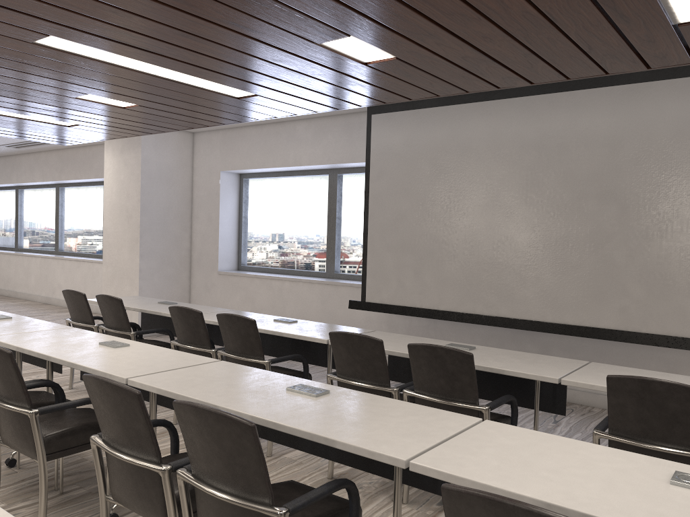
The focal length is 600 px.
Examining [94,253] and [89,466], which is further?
[94,253]

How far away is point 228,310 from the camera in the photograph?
531cm

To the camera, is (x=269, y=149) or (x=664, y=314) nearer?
(x=664, y=314)

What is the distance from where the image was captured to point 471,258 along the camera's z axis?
5465 millimetres

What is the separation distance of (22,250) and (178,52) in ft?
37.2

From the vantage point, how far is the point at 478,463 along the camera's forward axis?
1860mm

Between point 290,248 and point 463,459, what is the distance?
256 inches

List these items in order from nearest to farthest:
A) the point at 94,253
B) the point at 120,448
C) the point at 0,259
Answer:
the point at 120,448 → the point at 94,253 → the point at 0,259

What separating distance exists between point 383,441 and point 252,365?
2.11m

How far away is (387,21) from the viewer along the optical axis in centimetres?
274

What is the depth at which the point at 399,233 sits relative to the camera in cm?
592

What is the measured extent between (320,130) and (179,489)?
228 inches

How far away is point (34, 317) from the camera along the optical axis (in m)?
9.71

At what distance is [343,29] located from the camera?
285 cm

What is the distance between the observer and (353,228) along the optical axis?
24.9 feet

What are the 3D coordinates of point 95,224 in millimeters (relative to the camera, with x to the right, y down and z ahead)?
(-4686, -643, 11216)

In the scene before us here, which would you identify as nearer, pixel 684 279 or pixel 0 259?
pixel 684 279

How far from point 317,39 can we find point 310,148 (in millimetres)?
4458

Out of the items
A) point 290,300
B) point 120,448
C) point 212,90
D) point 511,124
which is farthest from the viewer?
point 290,300

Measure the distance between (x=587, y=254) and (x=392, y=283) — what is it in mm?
1900

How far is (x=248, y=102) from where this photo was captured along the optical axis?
4.53 metres

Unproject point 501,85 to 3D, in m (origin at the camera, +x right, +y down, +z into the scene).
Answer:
(0.99, -1.10, 3.79)

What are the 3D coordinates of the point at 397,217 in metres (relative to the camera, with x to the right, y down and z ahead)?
(0.52, -0.41, 5.94)
